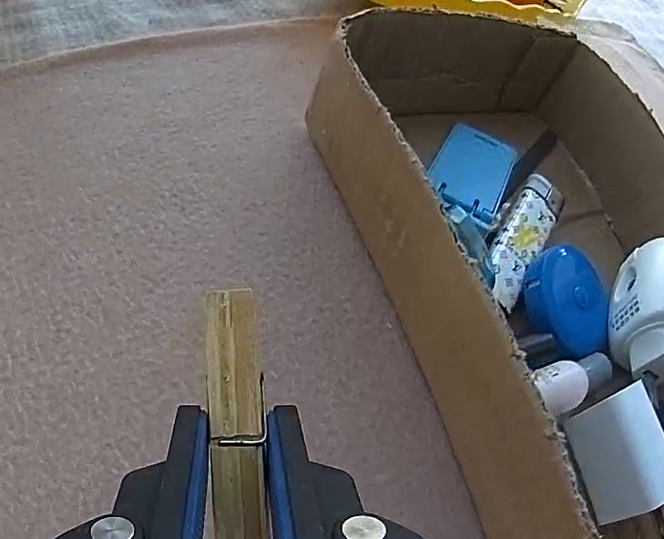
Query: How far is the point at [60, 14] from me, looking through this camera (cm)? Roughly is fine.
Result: Estimated at 27 centimetres.
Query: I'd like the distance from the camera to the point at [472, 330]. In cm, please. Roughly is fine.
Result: The point at [472, 330] sits about 17 centimetres away.
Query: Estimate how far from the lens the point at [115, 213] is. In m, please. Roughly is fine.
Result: Around 0.21 metres.
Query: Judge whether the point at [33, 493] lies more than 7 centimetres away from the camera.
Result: yes
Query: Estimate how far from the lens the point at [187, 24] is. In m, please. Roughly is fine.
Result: The camera is 0.29 metres from the point at [187, 24].
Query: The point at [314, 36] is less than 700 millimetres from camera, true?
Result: yes
